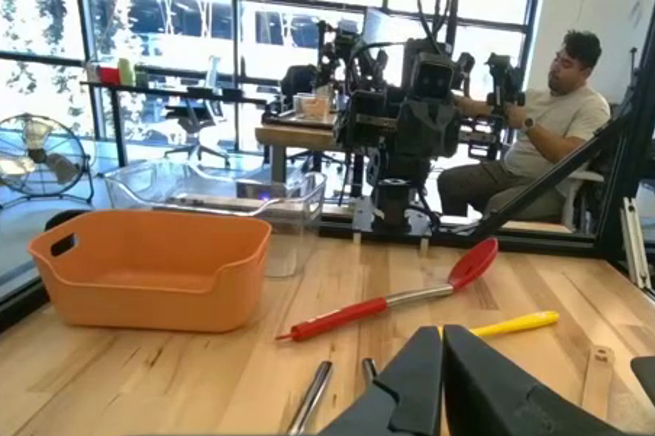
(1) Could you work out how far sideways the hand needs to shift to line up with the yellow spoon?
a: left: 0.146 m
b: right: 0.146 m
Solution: b: right: 0.146 m
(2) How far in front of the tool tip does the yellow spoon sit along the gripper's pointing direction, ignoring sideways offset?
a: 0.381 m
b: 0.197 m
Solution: a: 0.381 m
